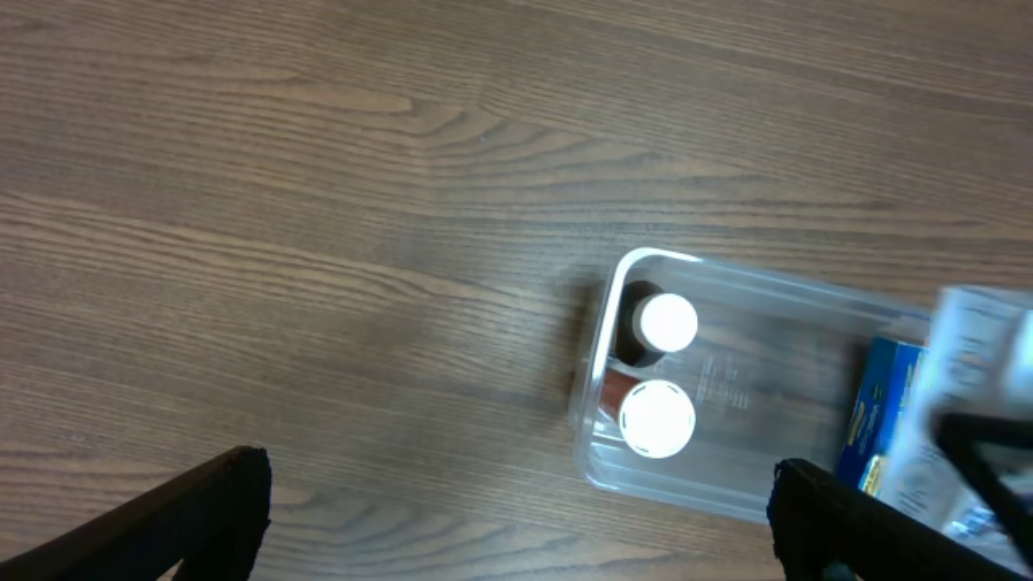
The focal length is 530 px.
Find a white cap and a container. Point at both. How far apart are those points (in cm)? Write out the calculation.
White cap: at (657, 412), depth ≈ 23.3 cm
Container: at (769, 365), depth ≈ 38.5 cm
Difference across the image ≈ 12.3 cm
Depth difference = 38.5 - 23.3 = 15.2 cm
Distance = √(difference across the image² + depth difference²) = √(12.3² + 15.2²) = 19.6 cm
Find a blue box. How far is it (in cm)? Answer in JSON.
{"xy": [894, 357], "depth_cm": 34.9}
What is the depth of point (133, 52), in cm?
36.5
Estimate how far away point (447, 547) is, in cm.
35.9
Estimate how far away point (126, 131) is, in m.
0.361
